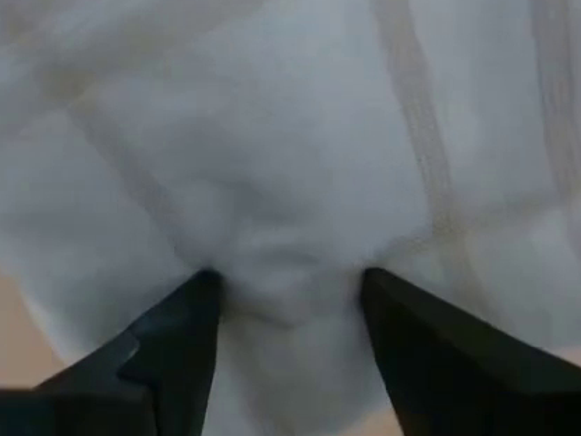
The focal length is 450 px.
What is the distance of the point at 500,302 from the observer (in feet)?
0.408

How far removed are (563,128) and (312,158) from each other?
0.062 metres

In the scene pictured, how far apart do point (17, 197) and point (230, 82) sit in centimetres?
5.5

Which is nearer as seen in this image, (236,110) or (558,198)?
(236,110)

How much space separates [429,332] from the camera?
0.080 metres

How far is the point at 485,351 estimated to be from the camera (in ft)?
0.236

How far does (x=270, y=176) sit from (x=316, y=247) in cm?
2.1

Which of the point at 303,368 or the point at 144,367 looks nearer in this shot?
the point at 144,367

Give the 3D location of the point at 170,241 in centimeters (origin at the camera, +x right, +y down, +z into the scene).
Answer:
(-2.9, 0.6, 10.6)

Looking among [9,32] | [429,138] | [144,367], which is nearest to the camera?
[144,367]

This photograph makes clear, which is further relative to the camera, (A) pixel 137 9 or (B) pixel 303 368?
(B) pixel 303 368

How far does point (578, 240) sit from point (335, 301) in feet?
0.215

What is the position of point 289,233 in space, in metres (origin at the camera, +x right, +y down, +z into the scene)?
(-0.001, 0.004, 0.109)

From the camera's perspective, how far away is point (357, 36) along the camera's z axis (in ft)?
0.328

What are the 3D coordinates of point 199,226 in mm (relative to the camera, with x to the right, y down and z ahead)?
(-22, 2, 107)

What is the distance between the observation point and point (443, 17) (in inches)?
4.01

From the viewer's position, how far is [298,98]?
0.331ft

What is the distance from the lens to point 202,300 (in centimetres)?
9.0

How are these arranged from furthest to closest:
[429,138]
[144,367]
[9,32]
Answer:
[429,138], [9,32], [144,367]

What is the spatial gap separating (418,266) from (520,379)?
0.055 m

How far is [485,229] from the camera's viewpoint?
118 millimetres

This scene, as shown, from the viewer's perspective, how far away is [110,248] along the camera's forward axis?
0.104 m
